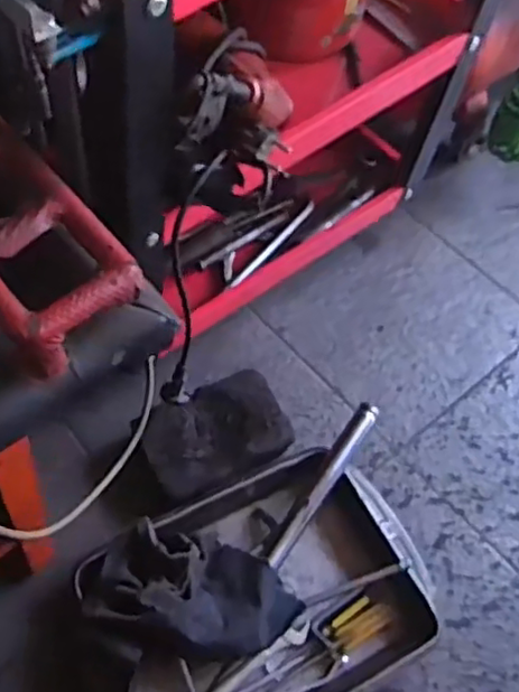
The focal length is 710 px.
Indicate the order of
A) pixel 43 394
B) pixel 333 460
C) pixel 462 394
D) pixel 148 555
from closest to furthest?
pixel 43 394 < pixel 148 555 < pixel 333 460 < pixel 462 394

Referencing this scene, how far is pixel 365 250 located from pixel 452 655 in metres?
0.534

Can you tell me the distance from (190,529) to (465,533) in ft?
1.039

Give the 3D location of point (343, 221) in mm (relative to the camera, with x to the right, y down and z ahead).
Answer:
(103, -162, 964)

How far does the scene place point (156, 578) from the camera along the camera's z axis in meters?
0.705

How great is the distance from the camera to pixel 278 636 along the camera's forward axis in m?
0.737

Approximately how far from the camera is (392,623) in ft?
2.531

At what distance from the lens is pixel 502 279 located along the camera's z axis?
1042 millimetres

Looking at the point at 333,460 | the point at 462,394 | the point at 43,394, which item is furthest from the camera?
the point at 462,394

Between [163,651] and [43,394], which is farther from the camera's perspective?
[163,651]

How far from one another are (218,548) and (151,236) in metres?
0.363

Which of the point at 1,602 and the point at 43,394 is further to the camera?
the point at 1,602

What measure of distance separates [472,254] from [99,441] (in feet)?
1.917

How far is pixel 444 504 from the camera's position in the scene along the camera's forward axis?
87.2 centimetres

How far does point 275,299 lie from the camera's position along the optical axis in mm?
984

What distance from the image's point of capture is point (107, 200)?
580mm

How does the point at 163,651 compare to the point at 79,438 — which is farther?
the point at 79,438

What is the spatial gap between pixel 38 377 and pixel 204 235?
17.65 inches

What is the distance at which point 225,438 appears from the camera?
822mm

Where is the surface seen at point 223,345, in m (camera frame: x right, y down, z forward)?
(-0.052, 0.000, 0.940)

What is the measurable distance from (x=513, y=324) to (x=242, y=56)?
0.539m

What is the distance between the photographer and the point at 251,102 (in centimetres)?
57.2

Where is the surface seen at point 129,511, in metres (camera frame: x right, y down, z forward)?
(-0.148, 0.186, 0.776)
